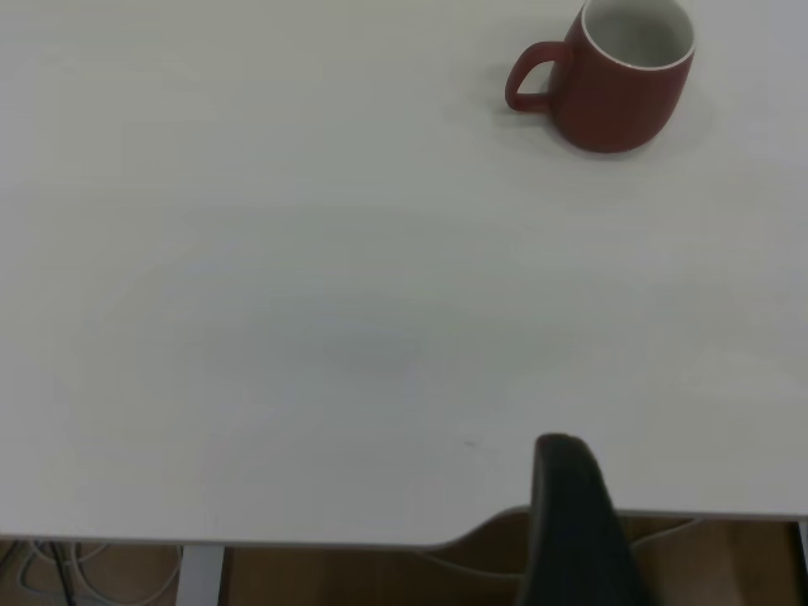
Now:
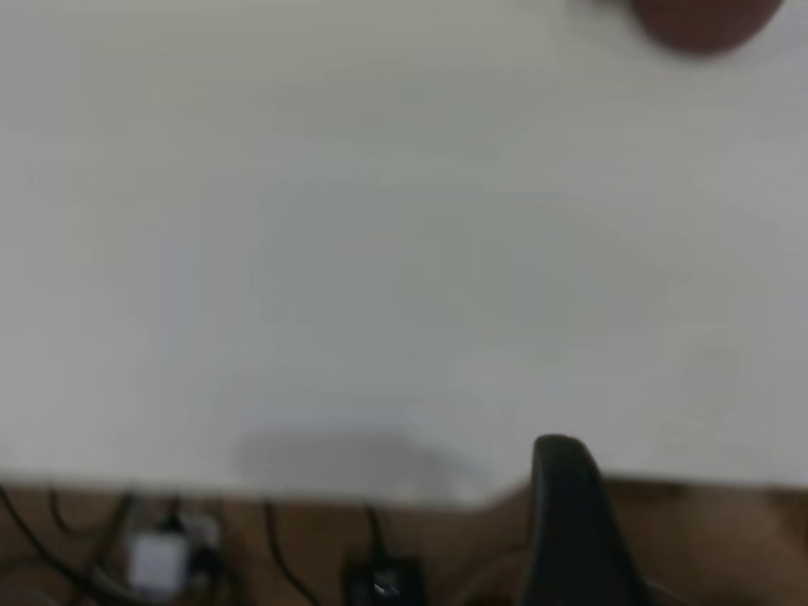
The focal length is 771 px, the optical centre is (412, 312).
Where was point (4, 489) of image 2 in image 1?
out of view
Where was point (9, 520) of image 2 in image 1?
out of view
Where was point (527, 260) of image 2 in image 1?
[476, 317]
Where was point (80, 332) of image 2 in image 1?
[41, 394]
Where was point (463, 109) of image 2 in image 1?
[411, 193]
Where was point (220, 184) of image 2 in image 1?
[187, 259]
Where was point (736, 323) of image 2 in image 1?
[675, 367]
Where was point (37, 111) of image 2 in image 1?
[18, 201]
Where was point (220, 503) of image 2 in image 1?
out of view
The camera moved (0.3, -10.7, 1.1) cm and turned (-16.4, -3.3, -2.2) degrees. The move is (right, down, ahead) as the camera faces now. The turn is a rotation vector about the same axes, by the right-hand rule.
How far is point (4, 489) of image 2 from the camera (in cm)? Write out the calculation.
In image 1: out of view, so can't triangulate
Depth by eye ≈ 133.2 cm
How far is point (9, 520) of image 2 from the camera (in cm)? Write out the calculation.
In image 1: out of view, so can't triangulate
Depth by eye ≈ 132.6 cm
